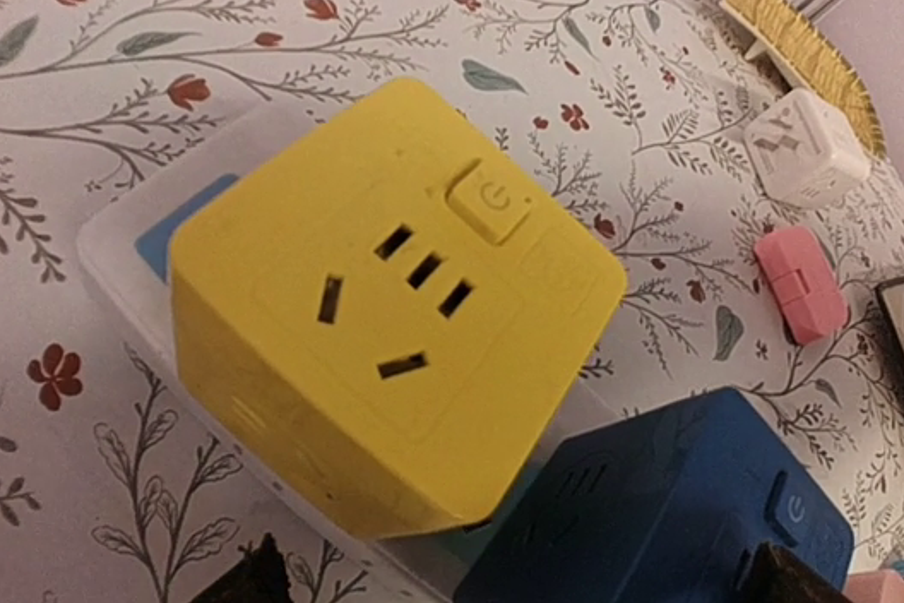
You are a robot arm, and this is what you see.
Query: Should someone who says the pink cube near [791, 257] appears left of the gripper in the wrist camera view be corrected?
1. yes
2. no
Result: 1
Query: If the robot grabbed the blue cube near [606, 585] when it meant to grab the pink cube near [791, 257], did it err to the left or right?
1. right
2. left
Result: 2
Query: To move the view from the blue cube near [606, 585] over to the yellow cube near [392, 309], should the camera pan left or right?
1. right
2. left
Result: 2
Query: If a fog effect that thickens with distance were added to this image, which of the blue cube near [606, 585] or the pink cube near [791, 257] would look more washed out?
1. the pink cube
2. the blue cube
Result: 1
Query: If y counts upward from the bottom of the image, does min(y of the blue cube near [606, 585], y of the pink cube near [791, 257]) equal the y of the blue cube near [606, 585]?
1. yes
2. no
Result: 1
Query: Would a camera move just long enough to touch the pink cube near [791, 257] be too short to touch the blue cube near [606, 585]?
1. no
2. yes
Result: 1
